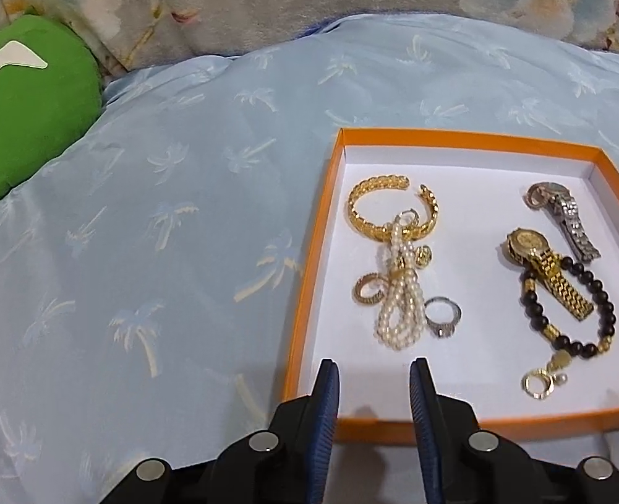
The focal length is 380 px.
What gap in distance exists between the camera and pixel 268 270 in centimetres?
22.0

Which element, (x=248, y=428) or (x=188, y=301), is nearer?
(x=248, y=428)

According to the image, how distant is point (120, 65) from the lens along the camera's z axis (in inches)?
18.09

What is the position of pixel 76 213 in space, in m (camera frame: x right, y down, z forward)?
(-0.209, -0.036, 0.293)

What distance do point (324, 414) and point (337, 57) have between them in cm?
37.8

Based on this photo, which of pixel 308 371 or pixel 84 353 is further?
pixel 84 353

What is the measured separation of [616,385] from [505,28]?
0.40 metres

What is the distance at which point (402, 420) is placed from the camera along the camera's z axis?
12.1cm

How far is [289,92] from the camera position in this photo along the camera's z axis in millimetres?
355

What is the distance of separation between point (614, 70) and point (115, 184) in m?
0.56

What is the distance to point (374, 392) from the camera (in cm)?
15.9

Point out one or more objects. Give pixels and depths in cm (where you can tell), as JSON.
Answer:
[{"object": "pale blue palm-print cloth", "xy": [126, 270], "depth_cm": 23.7}, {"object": "silver ring", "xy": [442, 317]}, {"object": "gold cuff bracelet", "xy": [373, 215]}, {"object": "pearl strand", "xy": [400, 303]}]

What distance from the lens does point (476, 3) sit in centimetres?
35.1

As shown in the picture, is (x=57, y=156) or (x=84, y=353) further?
(x=57, y=156)

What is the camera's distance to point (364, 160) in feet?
0.90

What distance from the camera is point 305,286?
6.76 inches

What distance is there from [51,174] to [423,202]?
1.272 ft

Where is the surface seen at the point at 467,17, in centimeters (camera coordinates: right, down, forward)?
(17.8, -29.1, 37.0)
